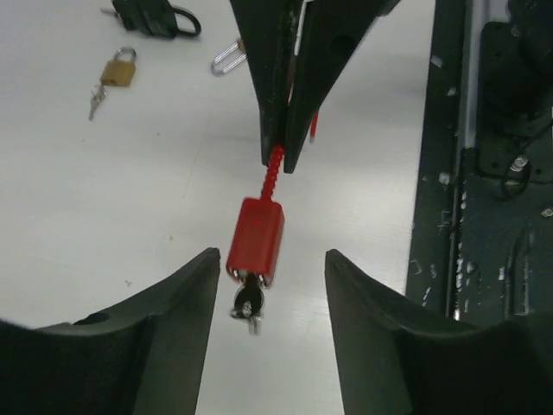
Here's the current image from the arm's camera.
Prompt: What distance separates the point at (92, 173) from the camera? Report lengths in centimeters. Number only.
Response: 38.6

Prompt: please estimate depth for the point at (442, 360)
Report lengths in centimeters. Number only.
Response: 4.5

Prompt: the depth at the point at (225, 205)? Report lengths in centimeters. Number only.
Response: 35.6

Prompt: I'd like the distance from the camera to the point at (390, 136). Report lengths in centimeters. Number only.
Response: 36.3

Prompt: How far is it from the point at (529, 227) over to the point at (442, 360)? Report lengths in centimeters. Number only.
Response: 34.2

Prompt: Is the point at (529, 227) set back farther from the camera than the point at (64, 91)? Answer yes or no.
Response: no

Prompt: From the point at (147, 322), how far is the point at (64, 91)? Report lengths in centimeters. Number only.
Response: 47.5

